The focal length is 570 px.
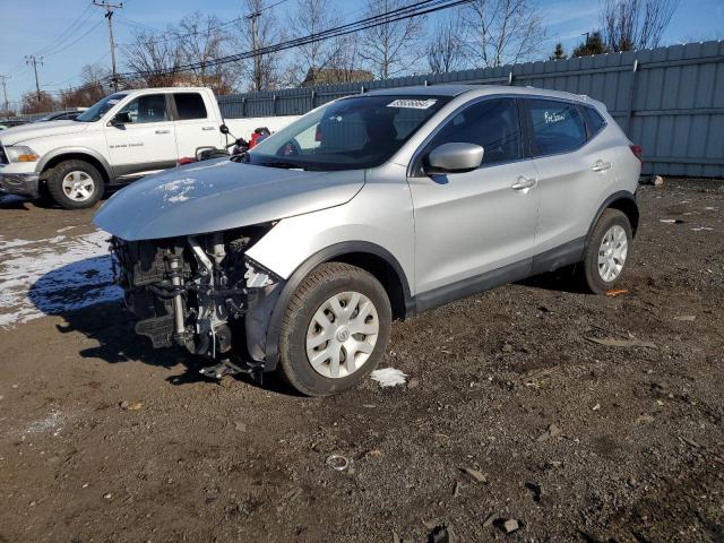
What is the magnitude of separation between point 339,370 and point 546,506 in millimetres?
1383

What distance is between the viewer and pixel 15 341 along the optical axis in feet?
14.1

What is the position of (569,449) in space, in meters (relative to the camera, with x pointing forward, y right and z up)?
(2.88, 1.05, -0.90)

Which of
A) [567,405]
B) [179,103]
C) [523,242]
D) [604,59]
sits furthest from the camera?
[604,59]

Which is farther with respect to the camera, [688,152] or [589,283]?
[688,152]

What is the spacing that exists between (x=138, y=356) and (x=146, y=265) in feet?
3.62

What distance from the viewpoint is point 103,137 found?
383 inches

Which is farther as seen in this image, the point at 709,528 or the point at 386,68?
the point at 386,68

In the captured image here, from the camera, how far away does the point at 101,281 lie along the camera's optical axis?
5.68 metres

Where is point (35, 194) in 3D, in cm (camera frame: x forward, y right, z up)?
(927, -533, 126)

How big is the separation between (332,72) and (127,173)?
33631 millimetres

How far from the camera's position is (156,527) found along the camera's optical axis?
2355 millimetres

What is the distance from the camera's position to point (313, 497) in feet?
8.36

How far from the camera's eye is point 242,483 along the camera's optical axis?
2643mm

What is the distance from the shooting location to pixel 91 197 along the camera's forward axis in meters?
9.81

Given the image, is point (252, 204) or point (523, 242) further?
point (523, 242)

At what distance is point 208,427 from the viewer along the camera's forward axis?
10.2ft

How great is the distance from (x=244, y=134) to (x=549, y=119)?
7448 mm

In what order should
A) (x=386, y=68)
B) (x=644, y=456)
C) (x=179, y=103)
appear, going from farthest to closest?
(x=386, y=68) → (x=179, y=103) → (x=644, y=456)

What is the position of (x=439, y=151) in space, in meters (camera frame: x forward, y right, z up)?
(3.50, 0.48, 0.74)

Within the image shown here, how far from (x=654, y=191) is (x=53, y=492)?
11.0m

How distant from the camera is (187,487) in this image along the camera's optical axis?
2625 millimetres

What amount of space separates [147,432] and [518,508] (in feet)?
6.39
